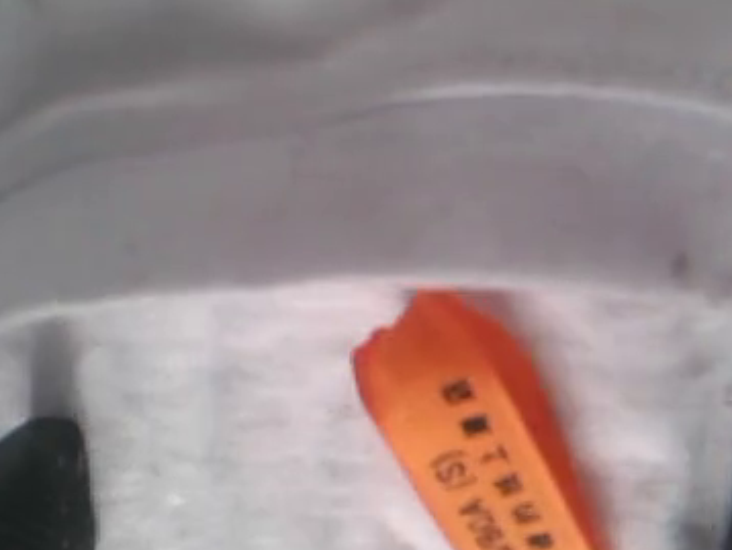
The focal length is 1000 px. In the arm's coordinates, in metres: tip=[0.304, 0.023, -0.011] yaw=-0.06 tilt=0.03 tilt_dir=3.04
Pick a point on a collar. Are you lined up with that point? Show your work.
Collar: pixel (418, 142)
Where the gripper would land: (426, 494)
Offset right in the picture ~ -0.002 m
Offset up in the picture ~ 0.047 m
Picture right, in the arm's axes = (cos(yaw), sin(yaw)) = (cos(-0.06), sin(-0.06)) = (0.998, -0.060)
Picture up, in the arm's axes = (-sin(yaw), cos(yaw)) = (0.060, 0.998)
Move = offset right * picture right + offset up * picture up = -0.002 * (0.998, -0.060) + 0.047 * (0.060, 0.998) = (0.001, 0.047) m
Target = tip + move = (0.304, 0.023) + (0.001, 0.047) = (0.305, 0.070) m
Distance to move = sqrt(0.001**2 + 0.047**2) = 0.047 m
Lined up (within 0.02 m)? 0.047 >= 0.02, so no
